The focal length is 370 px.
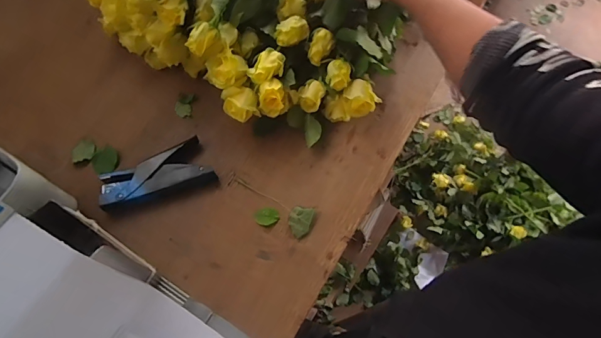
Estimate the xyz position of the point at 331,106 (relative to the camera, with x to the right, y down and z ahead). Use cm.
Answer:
(4.6, -9.3, 55.2)

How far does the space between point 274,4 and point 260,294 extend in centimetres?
39.5

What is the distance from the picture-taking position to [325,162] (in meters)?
0.543

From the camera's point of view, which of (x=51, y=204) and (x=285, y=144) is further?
(x=285, y=144)

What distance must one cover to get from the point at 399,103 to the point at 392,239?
839 millimetres

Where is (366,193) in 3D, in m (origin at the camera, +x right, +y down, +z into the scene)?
(0.095, 0.035, 0.530)

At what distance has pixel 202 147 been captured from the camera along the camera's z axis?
0.548 metres

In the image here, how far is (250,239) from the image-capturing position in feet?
1.635

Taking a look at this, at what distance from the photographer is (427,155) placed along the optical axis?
1.493 m

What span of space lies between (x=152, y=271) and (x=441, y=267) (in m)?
1.128

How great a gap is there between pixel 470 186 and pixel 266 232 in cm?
113.3

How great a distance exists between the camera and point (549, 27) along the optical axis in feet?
6.109

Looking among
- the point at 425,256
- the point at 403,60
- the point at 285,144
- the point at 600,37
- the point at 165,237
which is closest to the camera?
the point at 165,237

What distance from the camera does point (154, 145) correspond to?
55.1 centimetres

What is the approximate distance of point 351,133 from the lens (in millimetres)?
567

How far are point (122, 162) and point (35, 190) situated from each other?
0.475ft

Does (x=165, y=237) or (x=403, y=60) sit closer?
(x=165, y=237)

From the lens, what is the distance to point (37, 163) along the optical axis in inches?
20.71

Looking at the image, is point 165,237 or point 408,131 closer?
point 165,237

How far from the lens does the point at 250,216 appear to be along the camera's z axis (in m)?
0.510

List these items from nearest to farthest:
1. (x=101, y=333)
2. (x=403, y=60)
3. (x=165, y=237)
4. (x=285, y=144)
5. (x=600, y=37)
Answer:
1. (x=101, y=333)
2. (x=165, y=237)
3. (x=285, y=144)
4. (x=403, y=60)
5. (x=600, y=37)

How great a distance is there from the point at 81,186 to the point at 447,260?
3.900 feet

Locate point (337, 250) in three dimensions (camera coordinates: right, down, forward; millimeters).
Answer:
(49, 109, 492)
